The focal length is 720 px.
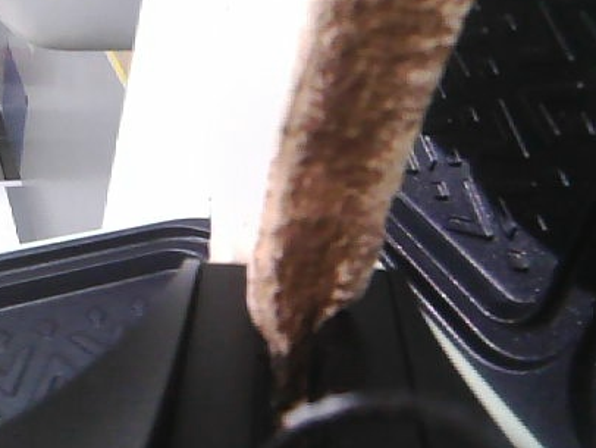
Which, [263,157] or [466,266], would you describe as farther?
[466,266]

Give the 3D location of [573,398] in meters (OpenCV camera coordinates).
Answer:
(0.064, 0.040, 0.173)

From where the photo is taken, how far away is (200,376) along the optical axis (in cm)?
8.9

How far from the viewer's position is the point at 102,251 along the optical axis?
24.2 centimetres

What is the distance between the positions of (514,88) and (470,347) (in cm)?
7.0

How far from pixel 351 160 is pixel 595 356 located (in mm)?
109

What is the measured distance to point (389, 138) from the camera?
8.3cm

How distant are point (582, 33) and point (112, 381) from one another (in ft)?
0.432

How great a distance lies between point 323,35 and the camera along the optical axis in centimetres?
7.6

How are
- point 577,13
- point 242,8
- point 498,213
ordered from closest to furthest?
1. point 242,8
2. point 577,13
3. point 498,213

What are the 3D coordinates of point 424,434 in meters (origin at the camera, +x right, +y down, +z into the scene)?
(0.014, 0.022, 0.080)

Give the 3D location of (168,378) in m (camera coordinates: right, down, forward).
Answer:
(-0.015, 0.017, 0.083)

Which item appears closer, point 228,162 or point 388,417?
point 388,417

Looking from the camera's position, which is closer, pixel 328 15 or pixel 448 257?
pixel 328 15

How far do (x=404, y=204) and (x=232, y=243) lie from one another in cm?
11.0

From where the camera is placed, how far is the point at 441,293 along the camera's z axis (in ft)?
0.681

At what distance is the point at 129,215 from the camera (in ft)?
2.054

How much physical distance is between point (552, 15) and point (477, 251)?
2.53 inches

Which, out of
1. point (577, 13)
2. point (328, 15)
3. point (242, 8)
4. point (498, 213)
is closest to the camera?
point (328, 15)

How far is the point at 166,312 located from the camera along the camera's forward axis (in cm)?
9.5

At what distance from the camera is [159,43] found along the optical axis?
1.807 ft

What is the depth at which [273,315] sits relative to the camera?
0.308ft
